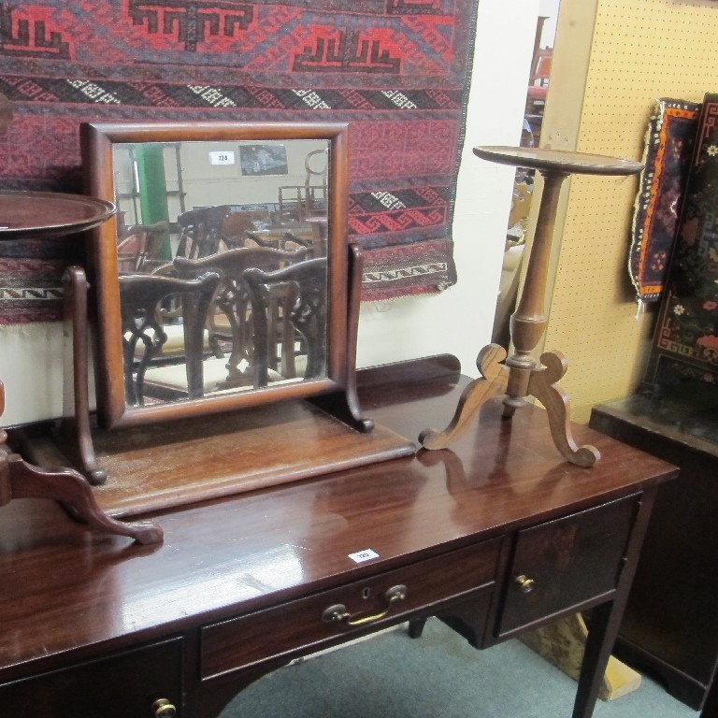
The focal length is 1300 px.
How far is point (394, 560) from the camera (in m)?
1.542
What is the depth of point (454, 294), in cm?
208.3
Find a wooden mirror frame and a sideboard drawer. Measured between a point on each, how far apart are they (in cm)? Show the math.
Wooden mirror frame: pixel (109, 269), depth ≈ 163.6 cm
Sideboard drawer: pixel (344, 599), depth ≈ 154.8 cm
Gap in the image plane ≈ 49.1 cm
Depth gap = 163.6 − 154.8 = 8.8 cm
Total distance = √(gap in the image plane² + depth gap²) = √(49.1² + 8.8²) = 49.9 cm
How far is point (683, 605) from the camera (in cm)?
225.2
